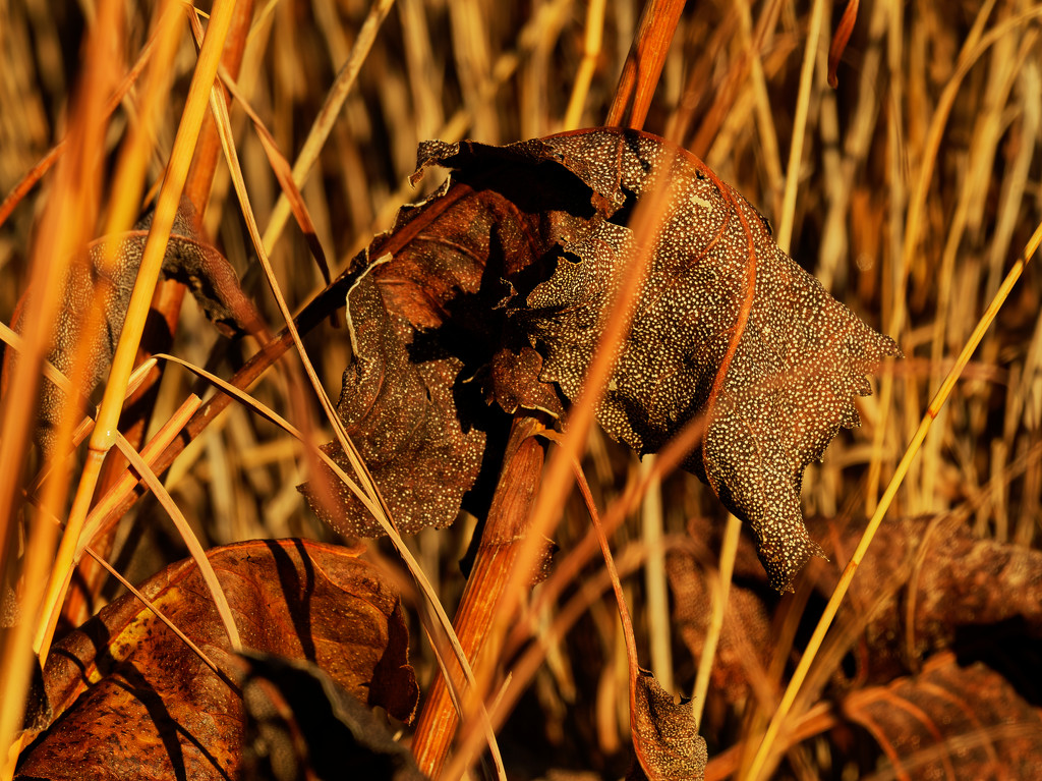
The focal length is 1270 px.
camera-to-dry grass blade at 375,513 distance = 29.2 cm
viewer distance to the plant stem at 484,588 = 30.8 cm
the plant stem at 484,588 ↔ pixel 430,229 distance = 8.8 cm
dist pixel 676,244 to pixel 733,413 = 4.1 cm
